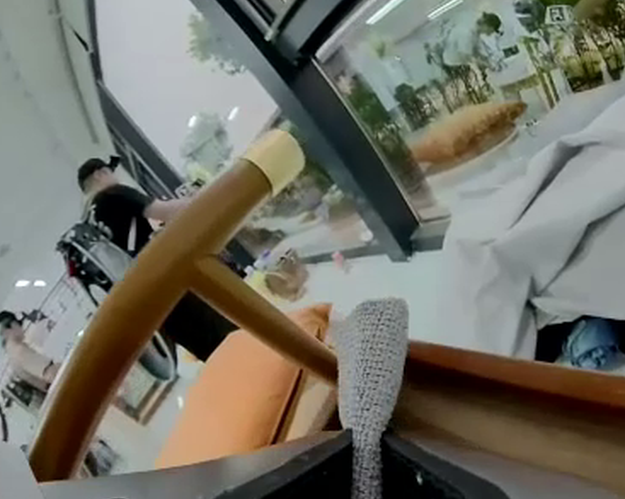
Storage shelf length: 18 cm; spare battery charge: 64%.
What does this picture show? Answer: It shows a tilted close-up of curved wooden furniture and a grey knitted fabric in a bright room with large windows and people in the background.
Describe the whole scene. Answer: The view is tilted, with a curved wooden piece of furniture and a grey knitted fabric close to the camera. An orange cushion-like object sits behind the wood, and a pale cloth is draped on the right. In the background are people in dark caps and large dark-framed windows with greenery beyond them.
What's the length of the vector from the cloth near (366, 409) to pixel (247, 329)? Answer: 7.2 cm.
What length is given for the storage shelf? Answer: The storage shelf's length is given as 18 cm.
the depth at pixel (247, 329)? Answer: 12.9 cm.
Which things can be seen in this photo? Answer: There is a curved wooden frame, a grey knitted piece of fabric, an orange cushion-like object, a pale draped cloth, large windows, plants and people in dark caps.
